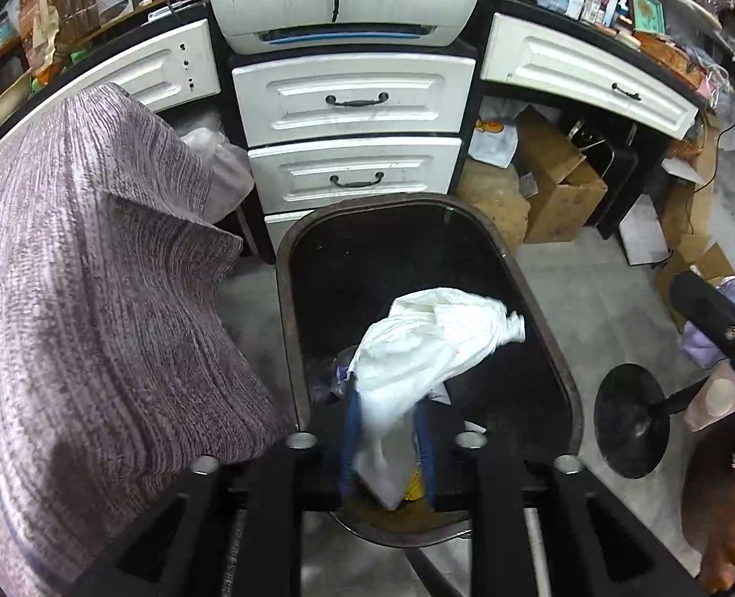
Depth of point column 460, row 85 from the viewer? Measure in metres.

0.485 metres

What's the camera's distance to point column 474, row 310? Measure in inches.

4.9 inches

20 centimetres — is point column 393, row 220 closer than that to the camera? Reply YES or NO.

NO

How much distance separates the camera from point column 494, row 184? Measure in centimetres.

78.7 centimetres

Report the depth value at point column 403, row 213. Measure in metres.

0.323 metres

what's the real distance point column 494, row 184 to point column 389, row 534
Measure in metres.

0.844 metres

